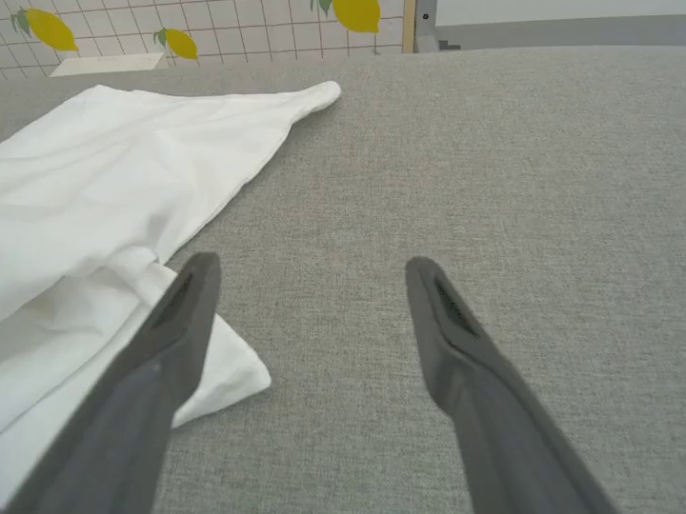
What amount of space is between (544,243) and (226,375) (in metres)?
0.159

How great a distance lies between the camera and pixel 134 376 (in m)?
0.068

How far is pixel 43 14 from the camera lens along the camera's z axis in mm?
790

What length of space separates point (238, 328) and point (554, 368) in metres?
0.129

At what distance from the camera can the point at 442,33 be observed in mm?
980

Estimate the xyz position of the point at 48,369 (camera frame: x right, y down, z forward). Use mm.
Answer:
(-124, 48, 186)

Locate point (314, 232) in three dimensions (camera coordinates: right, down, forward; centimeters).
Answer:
(-1.5, -1.2, 23.6)

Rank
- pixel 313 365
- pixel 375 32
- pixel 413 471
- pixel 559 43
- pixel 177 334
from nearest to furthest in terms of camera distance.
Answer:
pixel 177 334
pixel 413 471
pixel 313 365
pixel 375 32
pixel 559 43

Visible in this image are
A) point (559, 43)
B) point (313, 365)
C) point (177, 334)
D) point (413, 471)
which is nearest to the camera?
point (177, 334)

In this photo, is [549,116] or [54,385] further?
[549,116]

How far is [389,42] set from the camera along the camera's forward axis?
820mm

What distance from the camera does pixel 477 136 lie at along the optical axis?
28.5cm

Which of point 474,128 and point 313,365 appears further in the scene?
point 474,128

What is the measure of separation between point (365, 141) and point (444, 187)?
5.9 cm

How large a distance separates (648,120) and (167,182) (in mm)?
287

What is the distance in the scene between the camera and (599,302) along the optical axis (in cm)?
21.3

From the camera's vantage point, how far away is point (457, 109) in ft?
0.999

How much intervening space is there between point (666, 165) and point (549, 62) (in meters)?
0.125

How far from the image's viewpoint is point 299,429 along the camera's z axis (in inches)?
7.05

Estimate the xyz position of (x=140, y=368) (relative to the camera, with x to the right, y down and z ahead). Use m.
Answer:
(-0.031, 0.017, 0.070)

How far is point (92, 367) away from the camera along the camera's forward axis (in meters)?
0.189
